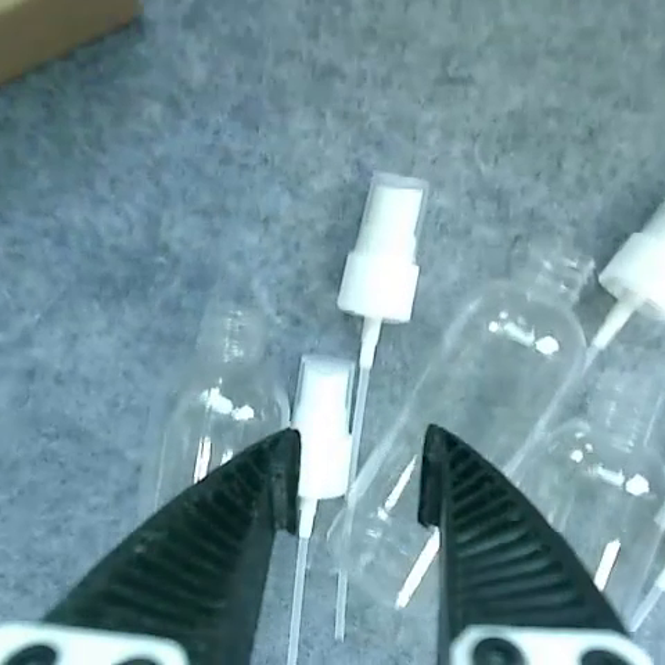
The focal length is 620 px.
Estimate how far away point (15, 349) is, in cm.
20.6
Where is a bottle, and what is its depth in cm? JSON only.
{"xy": [500, 370], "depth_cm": 20.6}
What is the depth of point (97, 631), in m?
0.075
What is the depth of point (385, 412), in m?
0.208
